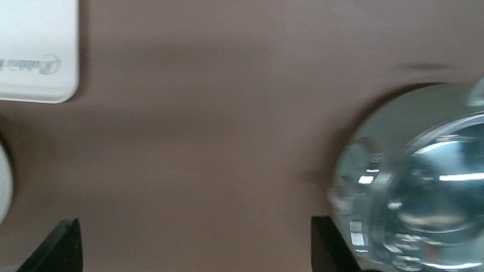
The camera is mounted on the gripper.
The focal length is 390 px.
Query: Which way should I jog the tool to line it up with the pot at (441, 202), left or right?
Result: Right for the pot at (441, 202).
Query: Tell me the distance from the viewpoint to the pot at (441, 202). In cm, please.
Result: About 43.4 cm.
